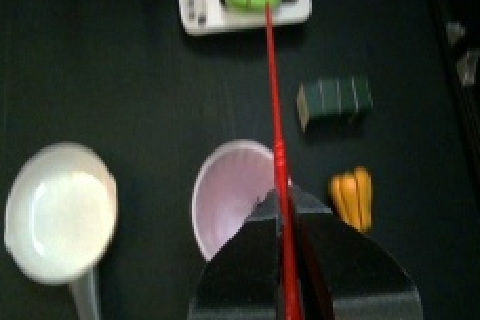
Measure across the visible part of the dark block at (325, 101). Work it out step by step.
True size ≈ 9.4 cm
Endpoints: (298, 108), (370, 92)
Size in the image = √((370 − 298)² + (108 − 92)²) = 74 px
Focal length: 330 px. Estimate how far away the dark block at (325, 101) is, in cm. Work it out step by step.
Distance = focal length × true size ÷ size in the image = 330 × 9.4 ÷ 74 = 41.9 cm
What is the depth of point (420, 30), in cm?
49.0
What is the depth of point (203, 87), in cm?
41.8
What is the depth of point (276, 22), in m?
0.430
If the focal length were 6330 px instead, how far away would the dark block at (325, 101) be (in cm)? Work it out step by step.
Distance = focal length × true size ÷ size in the image = 6330 × 9.4 ÷ 74 = 804.1 cm
